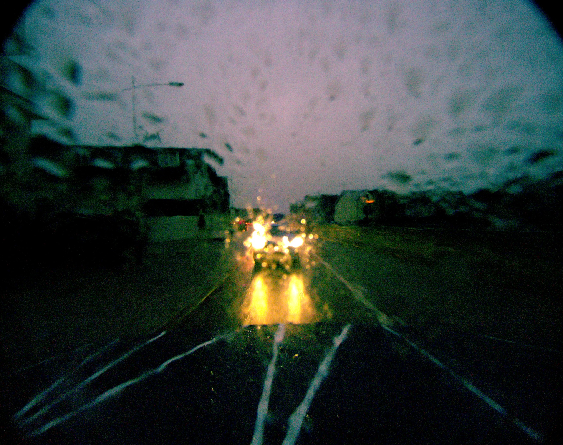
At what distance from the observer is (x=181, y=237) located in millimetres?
17219

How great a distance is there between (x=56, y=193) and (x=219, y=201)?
16.2 metres

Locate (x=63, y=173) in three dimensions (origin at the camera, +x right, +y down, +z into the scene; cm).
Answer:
(-1981, -461, 1785)

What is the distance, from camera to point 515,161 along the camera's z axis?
13831 millimetres

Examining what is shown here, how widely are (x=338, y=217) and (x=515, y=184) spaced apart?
42063 millimetres

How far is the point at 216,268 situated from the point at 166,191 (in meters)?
16.2

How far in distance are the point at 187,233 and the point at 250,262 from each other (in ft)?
36.2

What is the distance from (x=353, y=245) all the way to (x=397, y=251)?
3466 mm

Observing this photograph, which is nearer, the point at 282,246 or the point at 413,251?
the point at 282,246

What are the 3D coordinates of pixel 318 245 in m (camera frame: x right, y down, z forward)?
(2.51, 1.49, 13.91)

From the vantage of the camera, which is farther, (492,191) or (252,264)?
(492,191)

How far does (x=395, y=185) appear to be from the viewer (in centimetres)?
4040

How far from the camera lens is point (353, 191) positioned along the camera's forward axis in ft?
168

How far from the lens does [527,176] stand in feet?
43.4

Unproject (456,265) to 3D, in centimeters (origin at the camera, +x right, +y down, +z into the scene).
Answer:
(567, 131, 643)

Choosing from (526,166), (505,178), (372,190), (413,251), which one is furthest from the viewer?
(372,190)

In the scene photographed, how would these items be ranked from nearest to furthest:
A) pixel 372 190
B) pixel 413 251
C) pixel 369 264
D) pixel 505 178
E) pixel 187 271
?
pixel 187 271
pixel 369 264
pixel 413 251
pixel 505 178
pixel 372 190

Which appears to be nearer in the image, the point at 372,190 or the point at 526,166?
the point at 526,166

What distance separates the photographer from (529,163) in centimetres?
1396

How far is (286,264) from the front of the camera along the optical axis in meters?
7.33

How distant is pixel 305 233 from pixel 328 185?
4740 cm

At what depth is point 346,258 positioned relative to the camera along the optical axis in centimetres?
895

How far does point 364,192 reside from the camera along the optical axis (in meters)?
47.8
